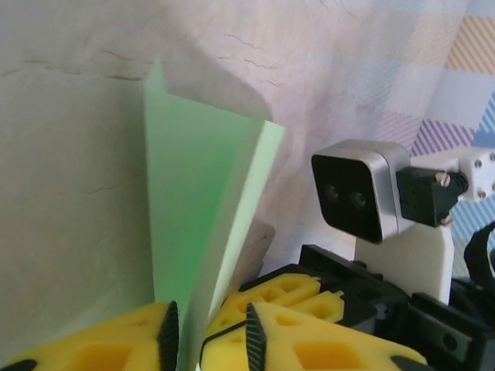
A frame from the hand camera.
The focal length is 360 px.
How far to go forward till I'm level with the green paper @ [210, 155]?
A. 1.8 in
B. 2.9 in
A
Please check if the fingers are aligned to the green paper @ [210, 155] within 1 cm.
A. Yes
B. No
B
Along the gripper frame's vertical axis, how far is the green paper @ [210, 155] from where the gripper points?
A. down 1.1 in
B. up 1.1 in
B
